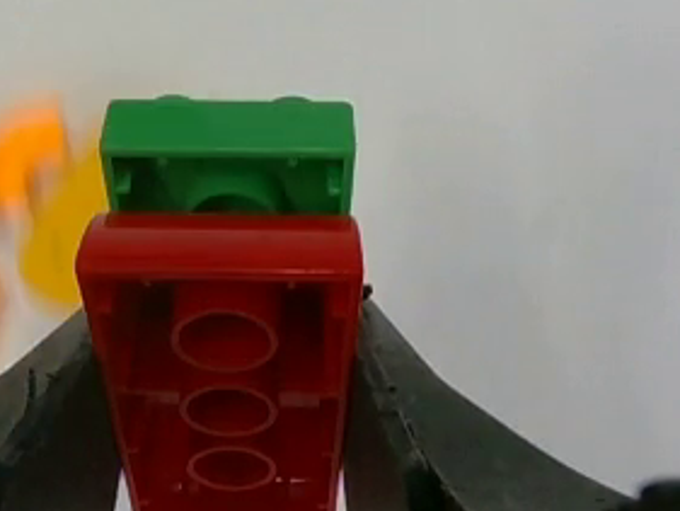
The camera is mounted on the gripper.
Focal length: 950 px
Is the spot at (337, 432) nearer than 10 in to the camera or not? Write 1 for yes and 0 for no. Answer: 1
From where the camera stands, is the spot at (560, 313) or the green brick seen at (228, 153) closer? Answer: the green brick seen at (228, 153)
From the camera, how far is the red brick seen at (228, 400)? Answer: 5.3 in
what is distance of the spot at (594, 20) to the camera Answer: 12.9 in
Kindly provide the distance between the red brick seen at (228, 400) and the green brick seen at (228, 153). Answer: 1.5 in
Is the spot at (59, 497) located more distant from the camera compared to the spot at (3, 64)? Write 1 for yes and 0 for no. Answer: 0
